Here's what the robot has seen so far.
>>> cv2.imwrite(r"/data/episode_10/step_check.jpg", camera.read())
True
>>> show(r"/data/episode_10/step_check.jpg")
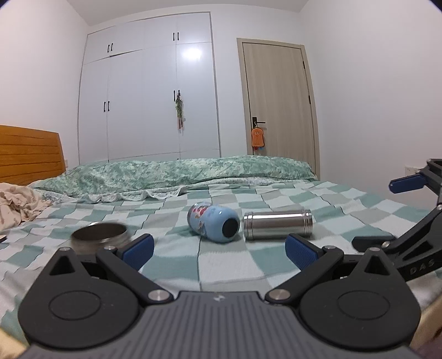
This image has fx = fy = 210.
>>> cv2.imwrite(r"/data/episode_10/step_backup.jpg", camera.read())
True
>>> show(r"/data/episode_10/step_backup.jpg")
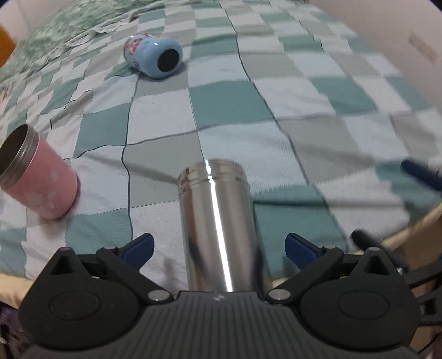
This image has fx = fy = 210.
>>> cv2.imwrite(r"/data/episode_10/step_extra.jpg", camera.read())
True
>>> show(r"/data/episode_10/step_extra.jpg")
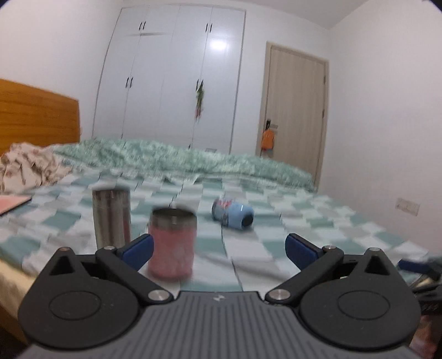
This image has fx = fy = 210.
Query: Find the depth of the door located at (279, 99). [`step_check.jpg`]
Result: 2.237 m.
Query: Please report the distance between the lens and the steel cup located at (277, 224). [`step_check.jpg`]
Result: 0.426 m.
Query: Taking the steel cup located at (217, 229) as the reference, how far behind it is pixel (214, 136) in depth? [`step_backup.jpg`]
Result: 0.113 m.
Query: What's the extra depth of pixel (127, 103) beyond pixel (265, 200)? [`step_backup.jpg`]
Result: 0.106 m.
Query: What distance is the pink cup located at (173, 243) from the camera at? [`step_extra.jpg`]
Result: 0.297 m.
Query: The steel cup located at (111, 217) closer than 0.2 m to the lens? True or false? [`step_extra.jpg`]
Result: False.
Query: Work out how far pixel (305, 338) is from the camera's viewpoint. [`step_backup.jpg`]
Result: 0.041 m.
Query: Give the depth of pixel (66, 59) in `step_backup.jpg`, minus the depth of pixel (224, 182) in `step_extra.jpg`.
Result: -0.627 m.
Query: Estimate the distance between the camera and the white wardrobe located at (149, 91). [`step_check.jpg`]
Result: 2.093 m.
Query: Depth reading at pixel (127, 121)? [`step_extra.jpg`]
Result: 2.195 m.
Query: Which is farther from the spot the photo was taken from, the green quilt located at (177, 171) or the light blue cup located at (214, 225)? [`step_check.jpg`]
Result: The green quilt.
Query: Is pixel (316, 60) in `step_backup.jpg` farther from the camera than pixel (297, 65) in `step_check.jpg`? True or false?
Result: False.
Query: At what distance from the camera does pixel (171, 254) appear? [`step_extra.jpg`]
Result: 0.299 m.
